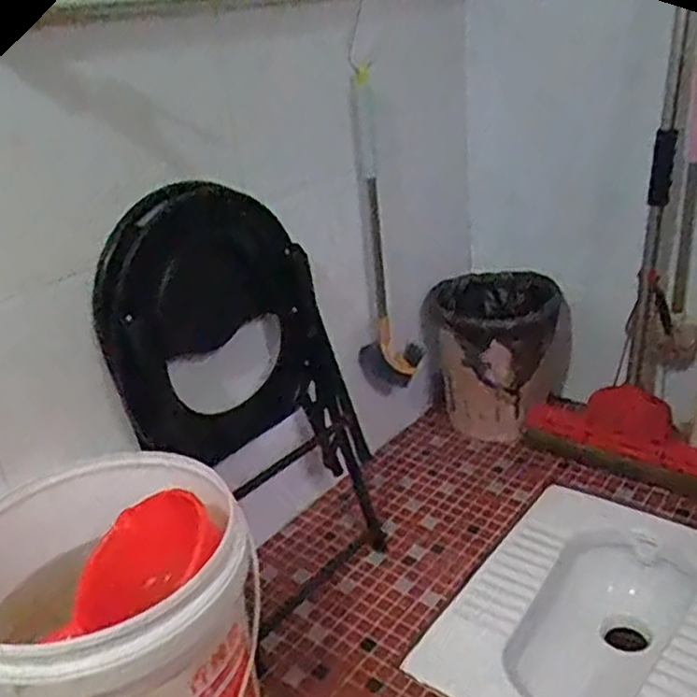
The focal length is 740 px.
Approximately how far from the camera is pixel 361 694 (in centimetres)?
97.5

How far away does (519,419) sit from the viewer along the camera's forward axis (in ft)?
4.50

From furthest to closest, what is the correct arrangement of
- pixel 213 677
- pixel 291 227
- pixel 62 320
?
1. pixel 291 227
2. pixel 62 320
3. pixel 213 677

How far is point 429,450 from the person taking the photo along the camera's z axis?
141.0 centimetres

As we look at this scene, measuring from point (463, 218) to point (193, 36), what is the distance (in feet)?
2.07

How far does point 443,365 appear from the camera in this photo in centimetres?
139.3

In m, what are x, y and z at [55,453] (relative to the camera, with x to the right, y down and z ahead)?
(-0.356, 0.128, 0.893)

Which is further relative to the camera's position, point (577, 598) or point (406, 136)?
point (406, 136)

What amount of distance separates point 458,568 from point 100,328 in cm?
66.4

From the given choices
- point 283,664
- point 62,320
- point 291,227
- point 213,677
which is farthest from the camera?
point 291,227

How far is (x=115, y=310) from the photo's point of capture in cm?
89.3

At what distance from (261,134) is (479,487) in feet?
2.34

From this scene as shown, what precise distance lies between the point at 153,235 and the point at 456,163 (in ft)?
2.08

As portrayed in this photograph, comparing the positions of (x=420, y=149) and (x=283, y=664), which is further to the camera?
(x=420, y=149)

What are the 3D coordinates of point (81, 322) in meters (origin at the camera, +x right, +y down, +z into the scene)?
(-0.321, -0.031, 0.884)

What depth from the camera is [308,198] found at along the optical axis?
1.14m

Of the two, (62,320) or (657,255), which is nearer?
(62,320)

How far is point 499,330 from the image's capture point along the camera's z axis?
1.37m

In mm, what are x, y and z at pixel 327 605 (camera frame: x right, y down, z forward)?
(-32, 391, 1119)

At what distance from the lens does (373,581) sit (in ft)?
3.80

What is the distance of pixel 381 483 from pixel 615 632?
1.486ft

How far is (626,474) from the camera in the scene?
130.4cm

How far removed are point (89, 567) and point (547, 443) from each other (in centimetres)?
85.6
